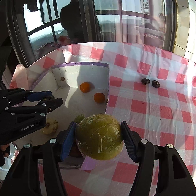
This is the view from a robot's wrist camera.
The surface at (178,96) sits 312 millimetres from the camera.
The distance from the camera to the surface at (132,30) exceeds that to the surface at (90,110) by 169 millimetres.
The box seen at (83,65) has a depth from the camera of 324 millimetres.
Along the optical axis, the surface at (122,26) is offset behind the surface at (127,105) by 159 millimetres.
Measured from the camera, the surface at (89,42) is 356 millimetres away.
In this image, the depth of the surface at (146,67) is roughly 363 millimetres.
The distance separating the box seen at (83,65) and the surface at (90,110) is roughly 167 millimetres.
